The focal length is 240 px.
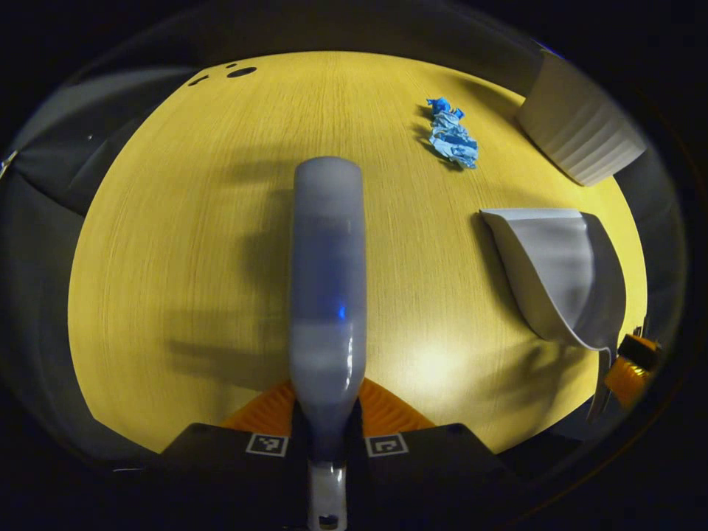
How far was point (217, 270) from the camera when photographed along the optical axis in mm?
148

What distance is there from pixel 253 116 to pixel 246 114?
0.012 metres

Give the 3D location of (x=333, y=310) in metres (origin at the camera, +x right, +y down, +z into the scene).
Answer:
(-0.009, 0.023, 0.101)

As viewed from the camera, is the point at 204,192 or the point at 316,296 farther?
the point at 204,192

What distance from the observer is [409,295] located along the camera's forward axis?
162mm

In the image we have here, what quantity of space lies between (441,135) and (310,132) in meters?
0.125

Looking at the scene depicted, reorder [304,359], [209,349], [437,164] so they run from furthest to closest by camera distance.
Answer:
[437,164]
[209,349]
[304,359]

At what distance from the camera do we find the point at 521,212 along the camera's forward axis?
0.616 feet

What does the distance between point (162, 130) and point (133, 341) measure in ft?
0.927

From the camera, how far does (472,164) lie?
178mm

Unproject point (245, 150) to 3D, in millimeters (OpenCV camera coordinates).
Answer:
(-95, -120, 174)

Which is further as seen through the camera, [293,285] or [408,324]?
[408,324]

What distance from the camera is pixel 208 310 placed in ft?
0.459

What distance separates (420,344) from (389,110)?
258 millimetres

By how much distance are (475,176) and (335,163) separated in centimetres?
16.1

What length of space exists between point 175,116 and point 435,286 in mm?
373

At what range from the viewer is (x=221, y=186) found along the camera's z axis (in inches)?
6.45

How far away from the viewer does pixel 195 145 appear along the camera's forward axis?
173 millimetres

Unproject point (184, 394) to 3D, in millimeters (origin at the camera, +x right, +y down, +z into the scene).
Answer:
(-127, 114, 121)

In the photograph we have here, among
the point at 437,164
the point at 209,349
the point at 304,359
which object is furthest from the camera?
the point at 437,164

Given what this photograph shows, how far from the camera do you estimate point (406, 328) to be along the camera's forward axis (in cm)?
15.7

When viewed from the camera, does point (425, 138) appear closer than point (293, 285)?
No

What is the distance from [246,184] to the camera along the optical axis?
16.5 cm
